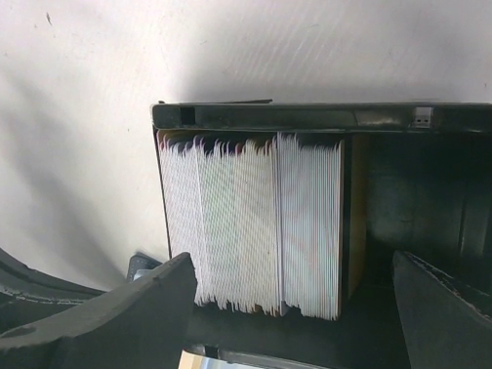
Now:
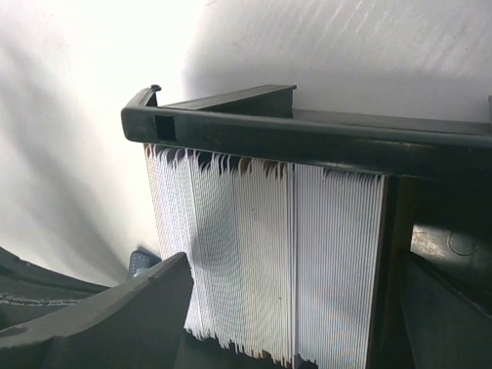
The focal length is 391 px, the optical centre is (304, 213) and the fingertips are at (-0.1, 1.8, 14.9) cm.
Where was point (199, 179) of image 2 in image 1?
[204, 163]
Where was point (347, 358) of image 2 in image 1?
[323, 298]
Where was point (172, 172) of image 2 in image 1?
[182, 161]
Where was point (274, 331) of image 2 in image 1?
[264, 285]
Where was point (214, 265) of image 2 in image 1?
[214, 234]
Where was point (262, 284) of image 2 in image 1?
[253, 244]
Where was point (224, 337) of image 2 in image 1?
[222, 299]
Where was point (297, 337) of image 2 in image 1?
[283, 286]
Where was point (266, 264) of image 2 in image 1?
[257, 226]
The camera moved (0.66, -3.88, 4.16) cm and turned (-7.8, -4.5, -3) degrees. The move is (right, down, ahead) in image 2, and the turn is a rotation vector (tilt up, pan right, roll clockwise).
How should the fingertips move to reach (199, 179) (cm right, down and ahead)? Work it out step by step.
Match in image 1: (204, 163)
Lens distortion: small
Without the rotation = (204, 163) rotated by (7.8, 4.5, 3) degrees = (238, 104)
Parallax in y = 104 − 179 = -75 px
Pixels from centre = 104 − 213 = -109 px
Depth = (focal length × move down − pixels from centre × move ahead) / parallax = (391 × (-3.88) − (-109) × 4.16) / (-75) = (-1517.08 − (-453.44)) / (-75) = -1063.64 / (-75) = 14.2 cm
Right of the camera = (x − centre x) × depth / focal length = (199 − 304) × 14.2 / 391 = -3.8 cm
Down from the camera = (y − centre y) × depth / focal length = (179 − 213) × 14.2 / 391 = -1.2 cm
From the fingertips = (right, down, depth) − fingertips = (-3.8, -1.2, 14.2) − (-0.1, 1.8, 14.9) = (-3.7, -3.0, -0.7) cm
Between the fingers? no
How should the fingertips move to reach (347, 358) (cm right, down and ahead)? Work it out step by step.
Match in image 1: (323, 298)
Lens distortion: small
Without the rotation = (323, 298) rotated by (7.8, 4.5, 3) degrees = (350, 246)
Parallax in y = 246 − 358 = -112 px
Pixels from centre = 246 − 213 = 33 px
Depth = (focal length × move down − pixels from centre × move ahead) / parallax = (391 × (-3.88) − 33 × 4.16) / (-112) = (-1517.08 − 137.28) / (-112) = -1654.36 / (-112) = 14.8 cm
Right of the camera = (x − centre x) × depth / focal length = (347 − 304) × 14.8 / 391 = 1.6 cm
Down from the camera = (y − centre y) × depth / focal length = (358 − 213) × 14.8 / 391 = 5.5 cm
From the fingertips = (right, down, depth) − fingertips = (1.6, 5.5, 14.8) − (-0.1, 1.8, 14.9) = (1.7, 3.7, -0.1) cm
Between the fingers? no
